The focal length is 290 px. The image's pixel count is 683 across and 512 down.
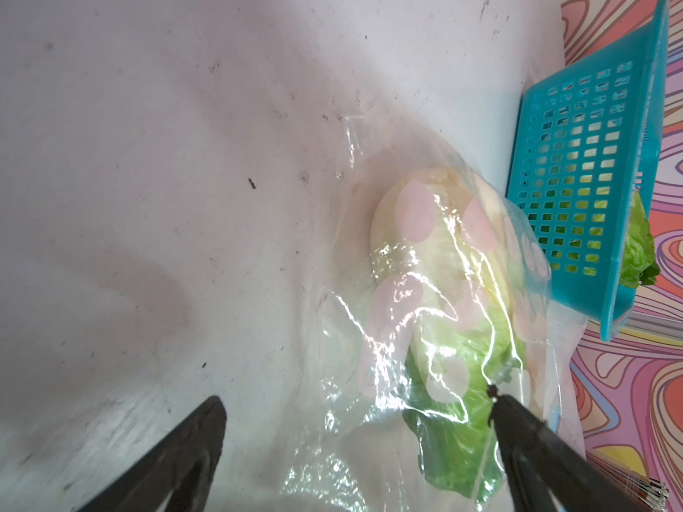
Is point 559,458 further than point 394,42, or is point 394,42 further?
point 394,42

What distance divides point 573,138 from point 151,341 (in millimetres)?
339

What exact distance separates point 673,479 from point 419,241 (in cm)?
87.4

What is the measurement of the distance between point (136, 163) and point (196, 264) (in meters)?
0.04

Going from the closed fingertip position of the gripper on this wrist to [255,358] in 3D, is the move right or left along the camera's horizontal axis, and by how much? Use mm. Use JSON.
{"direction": "left", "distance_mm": 46}

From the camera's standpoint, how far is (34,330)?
92mm

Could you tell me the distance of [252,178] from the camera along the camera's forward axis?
12.5cm

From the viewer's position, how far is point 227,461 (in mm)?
138

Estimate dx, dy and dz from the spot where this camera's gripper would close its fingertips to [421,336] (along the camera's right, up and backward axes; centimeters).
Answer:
(3.4, 1.2, -4.4)

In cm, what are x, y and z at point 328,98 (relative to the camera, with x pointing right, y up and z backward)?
(-0.6, 7.4, -14.3)

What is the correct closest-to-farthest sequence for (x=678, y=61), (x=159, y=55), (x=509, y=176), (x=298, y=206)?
(x=159, y=55), (x=298, y=206), (x=509, y=176), (x=678, y=61)

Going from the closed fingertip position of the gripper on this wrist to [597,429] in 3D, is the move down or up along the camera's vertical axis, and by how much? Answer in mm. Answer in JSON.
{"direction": "down", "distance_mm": 339}

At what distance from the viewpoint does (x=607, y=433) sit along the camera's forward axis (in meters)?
0.64

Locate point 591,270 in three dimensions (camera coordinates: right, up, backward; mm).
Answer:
(208, -11, -226)

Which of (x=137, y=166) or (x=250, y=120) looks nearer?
(x=137, y=166)

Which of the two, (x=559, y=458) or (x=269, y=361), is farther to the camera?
(x=269, y=361)

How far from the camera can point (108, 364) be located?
104 mm

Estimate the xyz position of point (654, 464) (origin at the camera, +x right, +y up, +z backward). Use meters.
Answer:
(0.664, -0.414, -0.571)

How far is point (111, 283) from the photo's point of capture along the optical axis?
0.10 metres

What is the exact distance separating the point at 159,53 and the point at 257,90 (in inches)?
1.34

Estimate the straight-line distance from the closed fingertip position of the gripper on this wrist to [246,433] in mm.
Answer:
76

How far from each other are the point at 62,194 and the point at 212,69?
0.206 ft

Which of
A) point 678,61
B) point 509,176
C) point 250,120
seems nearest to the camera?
point 250,120

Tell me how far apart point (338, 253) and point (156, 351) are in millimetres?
91

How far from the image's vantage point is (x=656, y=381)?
2.097ft

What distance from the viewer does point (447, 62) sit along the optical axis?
0.20 meters

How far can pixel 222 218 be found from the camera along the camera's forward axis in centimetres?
12.0
